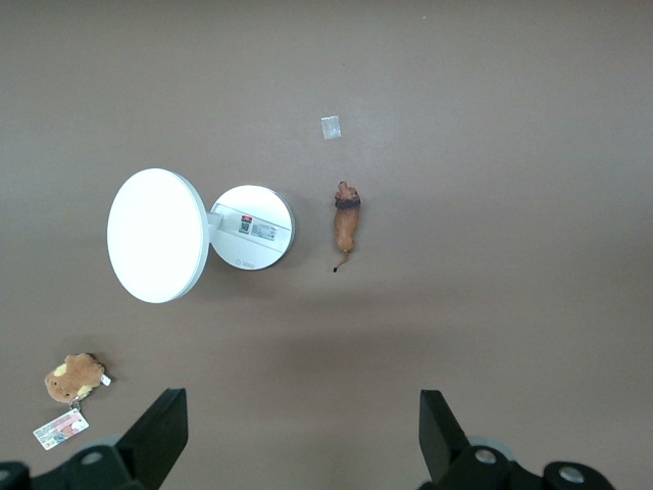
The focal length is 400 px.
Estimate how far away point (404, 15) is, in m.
0.538
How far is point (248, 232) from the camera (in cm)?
55.2
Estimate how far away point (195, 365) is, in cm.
60.9
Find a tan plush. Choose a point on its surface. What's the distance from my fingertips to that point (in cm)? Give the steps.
Where the fingertips would meet: pixel (304, 399), depth ≈ 16.4 cm
Tan plush: pixel (73, 380), depth ≈ 58.9 cm
Ahead = object depth - fingertip depth = 58.9 - 16.4 = 42.5 cm
Right of the fingertips ≈ -37.4 cm
Down from the fingertips ≈ 13.4 cm
Straight-line distance = √(ahead² + right² + down²) = √(42.5² + (-37.4)² + 13.4²) = 58.2 cm
